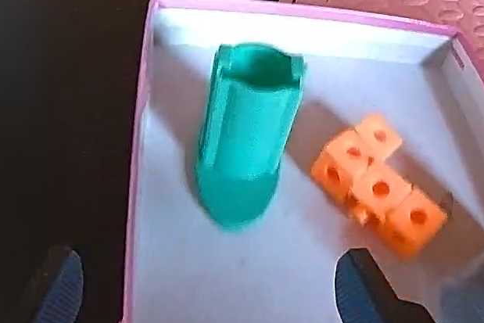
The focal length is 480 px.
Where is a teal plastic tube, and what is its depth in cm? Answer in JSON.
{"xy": [246, 129], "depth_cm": 18.0}
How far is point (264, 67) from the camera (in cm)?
18.0
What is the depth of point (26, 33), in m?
0.31
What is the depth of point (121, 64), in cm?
29.5
